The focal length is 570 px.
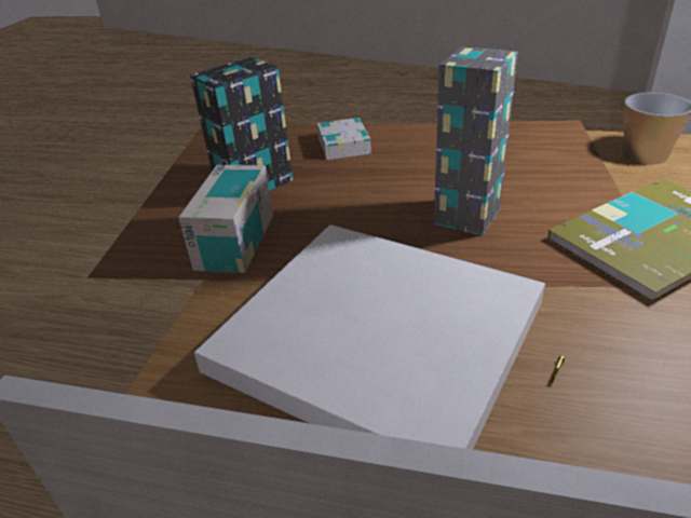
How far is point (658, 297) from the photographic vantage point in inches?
23.25

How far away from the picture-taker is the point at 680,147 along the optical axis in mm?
858

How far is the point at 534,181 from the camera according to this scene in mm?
801

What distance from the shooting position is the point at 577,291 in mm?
608

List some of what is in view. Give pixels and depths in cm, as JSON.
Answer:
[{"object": "box", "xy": [378, 339], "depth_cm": 52.9}, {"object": "cup", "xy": [650, 130], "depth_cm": 78.5}]

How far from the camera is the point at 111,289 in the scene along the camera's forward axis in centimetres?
202.4

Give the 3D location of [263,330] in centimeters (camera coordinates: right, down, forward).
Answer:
(-7.9, 6.9, 54.8)

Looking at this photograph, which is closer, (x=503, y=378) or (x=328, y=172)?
(x=503, y=378)

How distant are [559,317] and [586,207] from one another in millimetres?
226

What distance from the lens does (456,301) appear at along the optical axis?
56.4 cm

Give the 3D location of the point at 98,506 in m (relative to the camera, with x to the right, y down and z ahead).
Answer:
(-0.198, 0.199, 0.455)

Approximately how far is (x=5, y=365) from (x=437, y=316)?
5.499 feet

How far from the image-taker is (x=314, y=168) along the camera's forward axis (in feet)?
2.88

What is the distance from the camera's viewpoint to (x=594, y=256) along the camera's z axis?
633 mm

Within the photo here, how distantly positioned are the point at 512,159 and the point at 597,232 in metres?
0.23

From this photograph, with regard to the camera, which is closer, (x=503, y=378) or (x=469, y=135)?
(x=503, y=378)

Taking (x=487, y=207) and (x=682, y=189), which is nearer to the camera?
(x=487, y=207)

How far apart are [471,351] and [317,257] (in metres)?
0.21
